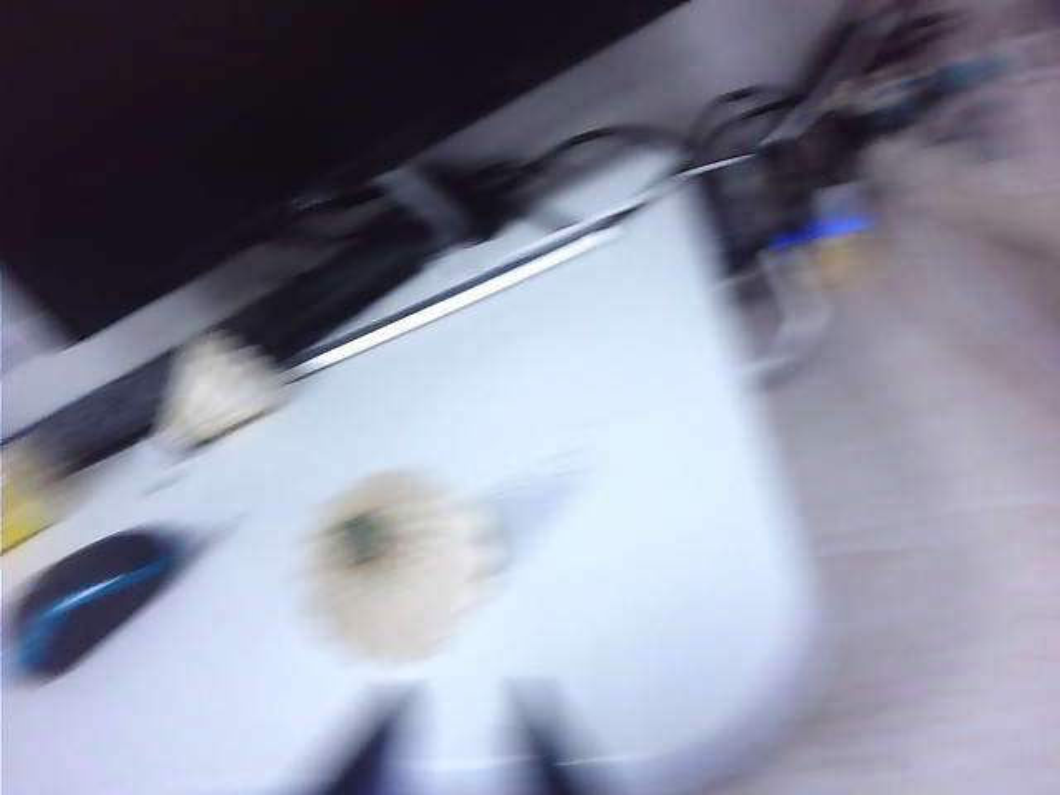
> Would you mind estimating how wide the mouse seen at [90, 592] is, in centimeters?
Approximately 4.5 centimeters.
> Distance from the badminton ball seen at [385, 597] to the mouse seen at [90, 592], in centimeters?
Approximately 17.6 centimeters.
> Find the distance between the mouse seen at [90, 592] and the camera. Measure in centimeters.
Approximately 36.2 centimeters.
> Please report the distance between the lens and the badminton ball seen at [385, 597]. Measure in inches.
Approximately 11.2 inches.
